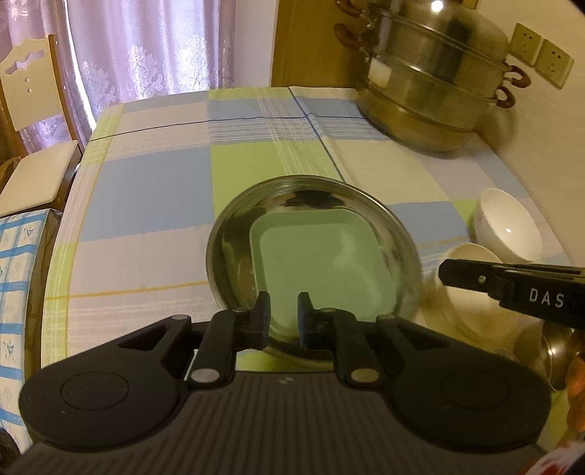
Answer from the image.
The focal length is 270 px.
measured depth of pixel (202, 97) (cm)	47.9
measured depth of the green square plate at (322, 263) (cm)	28.7
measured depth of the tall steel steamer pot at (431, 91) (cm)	34.1
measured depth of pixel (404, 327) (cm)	8.5
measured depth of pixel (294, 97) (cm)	50.7
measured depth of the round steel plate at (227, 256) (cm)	25.2
